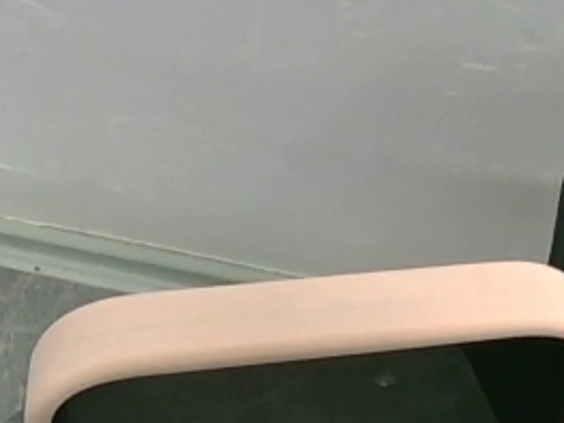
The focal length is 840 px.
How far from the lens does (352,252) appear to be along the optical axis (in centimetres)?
42.9

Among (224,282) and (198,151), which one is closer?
(198,151)

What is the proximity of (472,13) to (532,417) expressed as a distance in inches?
8.00

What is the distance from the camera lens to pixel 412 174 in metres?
0.366

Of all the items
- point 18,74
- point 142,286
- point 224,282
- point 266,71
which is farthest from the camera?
point 224,282

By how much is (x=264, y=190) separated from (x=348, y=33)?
0.374ft

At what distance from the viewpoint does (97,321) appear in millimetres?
104

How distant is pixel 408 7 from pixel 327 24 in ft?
0.106

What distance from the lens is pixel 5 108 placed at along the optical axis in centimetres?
41.0

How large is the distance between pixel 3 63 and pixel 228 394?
0.315m

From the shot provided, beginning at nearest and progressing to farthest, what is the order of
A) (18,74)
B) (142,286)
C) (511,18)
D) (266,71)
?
(511,18)
(266,71)
(18,74)
(142,286)

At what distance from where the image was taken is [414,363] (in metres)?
0.102

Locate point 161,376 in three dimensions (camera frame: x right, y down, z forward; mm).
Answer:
(-14, 20, 100)

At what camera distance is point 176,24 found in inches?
13.13

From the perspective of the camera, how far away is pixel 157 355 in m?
0.099

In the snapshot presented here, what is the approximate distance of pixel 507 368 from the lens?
10.4cm

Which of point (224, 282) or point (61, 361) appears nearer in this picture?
point (61, 361)

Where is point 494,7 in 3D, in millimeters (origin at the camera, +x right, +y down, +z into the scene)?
(72, -68, 284)

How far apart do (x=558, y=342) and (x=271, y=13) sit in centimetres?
23.3

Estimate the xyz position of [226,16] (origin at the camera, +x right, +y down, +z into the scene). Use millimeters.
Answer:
(-20, -72, 322)

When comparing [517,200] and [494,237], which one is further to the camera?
[494,237]

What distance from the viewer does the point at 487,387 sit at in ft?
0.349

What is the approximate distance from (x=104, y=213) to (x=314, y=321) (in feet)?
1.233
